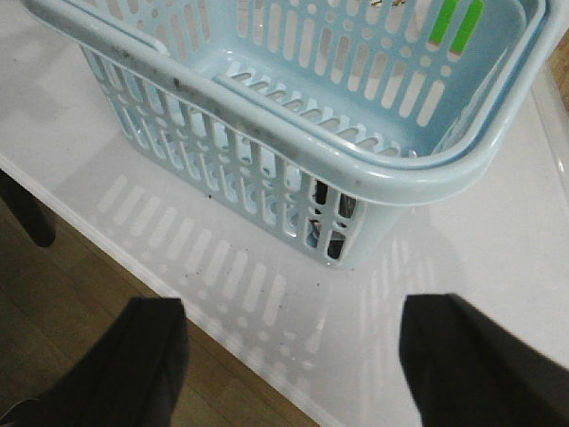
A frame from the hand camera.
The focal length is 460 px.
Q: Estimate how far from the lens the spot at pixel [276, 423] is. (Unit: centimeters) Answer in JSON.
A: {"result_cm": 103.6}
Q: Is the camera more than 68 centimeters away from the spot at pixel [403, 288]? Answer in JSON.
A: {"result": false}
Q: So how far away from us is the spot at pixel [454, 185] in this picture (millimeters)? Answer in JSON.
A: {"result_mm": 224}
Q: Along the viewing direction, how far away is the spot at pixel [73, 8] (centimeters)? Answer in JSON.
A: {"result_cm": 25.9}
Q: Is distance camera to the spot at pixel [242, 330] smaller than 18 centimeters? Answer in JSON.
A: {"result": false}
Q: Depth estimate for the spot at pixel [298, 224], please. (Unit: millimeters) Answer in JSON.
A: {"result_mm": 349}
